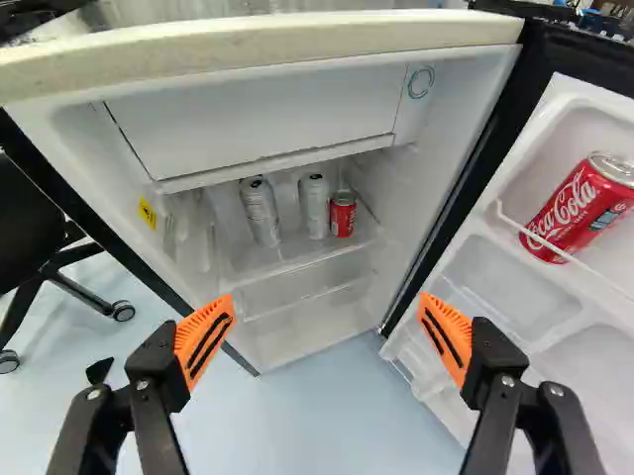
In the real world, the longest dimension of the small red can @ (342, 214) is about eleven centimetres.
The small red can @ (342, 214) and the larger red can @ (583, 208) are thirty-six centimetres apart.
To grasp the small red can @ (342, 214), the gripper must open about six centimetres.
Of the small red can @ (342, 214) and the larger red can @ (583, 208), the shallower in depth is the larger red can.
